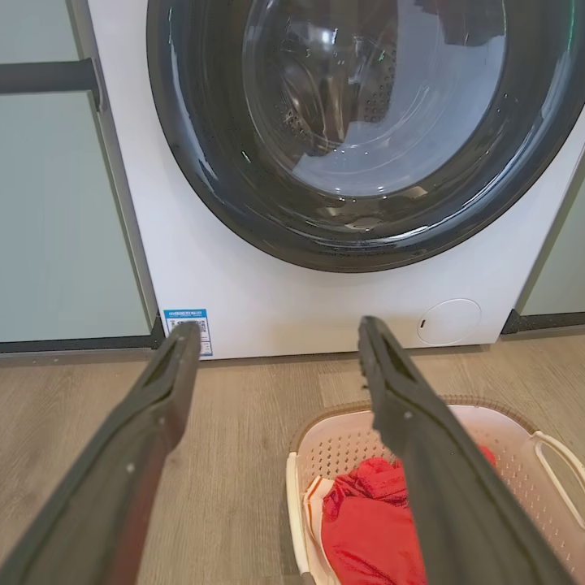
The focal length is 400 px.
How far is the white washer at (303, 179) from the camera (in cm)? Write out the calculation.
Real size ≈ 60.6 cm
Opposite edges: (127, 179), (571, 179)
Size in pixels = 571 - 127 = 444 px
Distance from the camera = focal length · real size / size in pixels = 400 · 60.6 / 444 = 54.6 cm
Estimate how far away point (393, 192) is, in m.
0.530
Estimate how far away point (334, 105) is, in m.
0.485
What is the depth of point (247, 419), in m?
0.645
